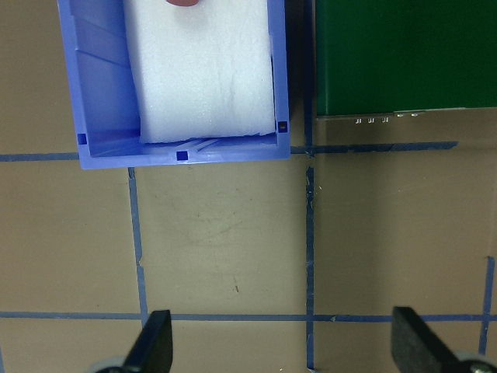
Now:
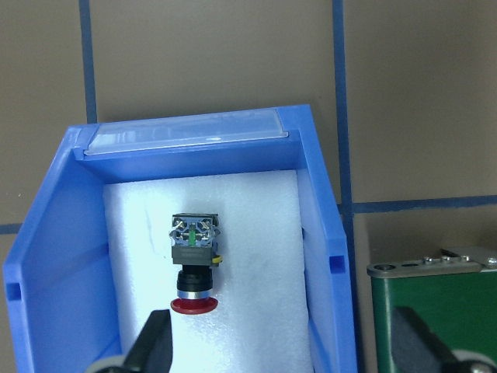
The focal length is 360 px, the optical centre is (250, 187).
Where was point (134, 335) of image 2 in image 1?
[138, 37]
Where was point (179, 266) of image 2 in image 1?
out of view
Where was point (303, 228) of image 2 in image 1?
out of view
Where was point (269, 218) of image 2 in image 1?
out of view
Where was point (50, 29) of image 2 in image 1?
out of view
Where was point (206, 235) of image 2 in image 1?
out of view
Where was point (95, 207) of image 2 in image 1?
out of view
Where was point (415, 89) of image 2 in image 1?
out of view
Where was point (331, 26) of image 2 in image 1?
out of view
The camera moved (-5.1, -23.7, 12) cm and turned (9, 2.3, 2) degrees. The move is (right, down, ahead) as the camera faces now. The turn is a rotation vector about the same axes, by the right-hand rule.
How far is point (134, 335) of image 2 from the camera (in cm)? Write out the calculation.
In image 1: (138, 37)
Lens distortion: small
Corrected for the turn = (138, 37) rotated by (-9, -2.3, -2) degrees = (124, 102)
Parallax in y = 102 - 335 = -233 px
Pixels from centre = 102 - 187 = -85 px
Depth = (focal length × move down - pixels from centre × move ahead) / parallax = (360 × (-23.7) - (-85) × 12) / (-233) = (-8532 - (-1020)) / (-233) = -7512 / (-233) = 32.2 cm
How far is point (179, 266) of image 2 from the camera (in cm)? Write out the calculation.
In image 1: out of view, so can't triangulate
Estimated depth ≈ 32.2 cm
